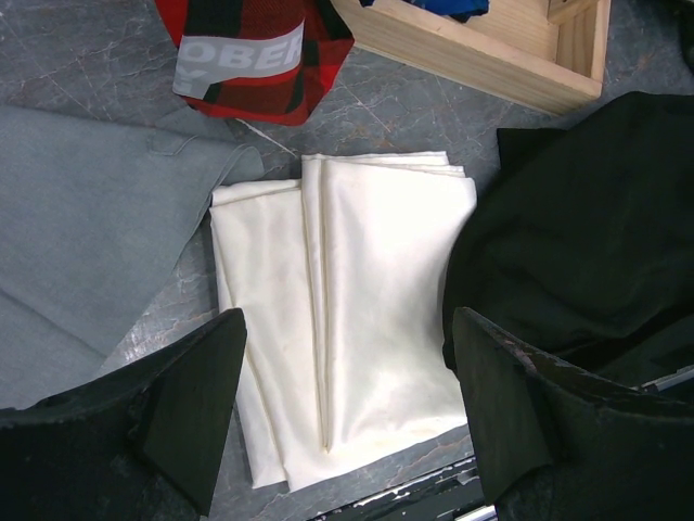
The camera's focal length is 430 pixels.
Operator: With 12 cm more along my pointing direction, would I still be short of the black fabric at column 572, row 254? Answer yes or no.
Robot: yes
Operator: The cream cloth at column 331, row 263 — how far ahead of the fingertips along the approach axis? (in cm) No need to be exact.
Robot: 13 cm from the fingertips.
Operator: What direction, left or right, puts the gripper in line with the black fabric at column 572, row 254?
Robot: Confirmed: right.
Operator: Where does the cream cloth at column 331, row 263 sit, left or right, with respect to the gripper?
Robot: Easy: left.
